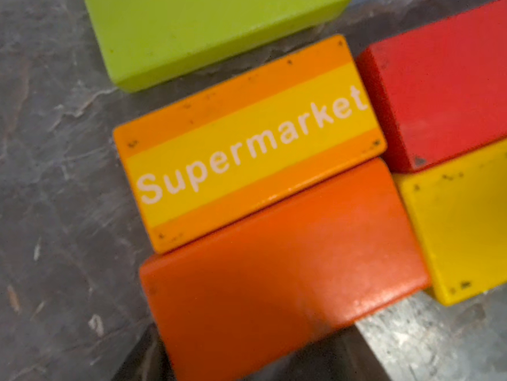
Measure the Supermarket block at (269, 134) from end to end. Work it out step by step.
Physical span: about 5.7 cm
Edges: (134, 192), (366, 93)
Span in pixels = sqrt((366 - 134)^2 + (192 - 93)^2) = 252 px
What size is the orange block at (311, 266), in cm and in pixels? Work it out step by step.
Physical span: about 6.0 cm
Edges: (160, 334), (409, 224)
Span in pixels = sqrt((409 - 160)^2 + (334 - 224)^2) = 272 px
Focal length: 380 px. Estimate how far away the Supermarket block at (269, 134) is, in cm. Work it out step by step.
Depth = focal length * physical span / span in pixels = 380 * 5.7 / 252 = 8.6 cm
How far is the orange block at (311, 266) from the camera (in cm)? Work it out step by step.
Depth = focal length * physical span / span in pixels = 380 * 6.0 / 272 = 8.4 cm
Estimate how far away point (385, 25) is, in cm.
10.6
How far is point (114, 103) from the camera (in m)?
0.101
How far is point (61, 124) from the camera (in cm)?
10.0
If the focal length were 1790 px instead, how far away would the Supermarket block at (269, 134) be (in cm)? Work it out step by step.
Depth = focal length * physical span / span in pixels = 1790 * 5.7 / 252 = 40.5 cm
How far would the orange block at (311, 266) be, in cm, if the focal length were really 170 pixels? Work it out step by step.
Depth = focal length * physical span / span in pixels = 170 * 6.0 / 272 = 3.8 cm
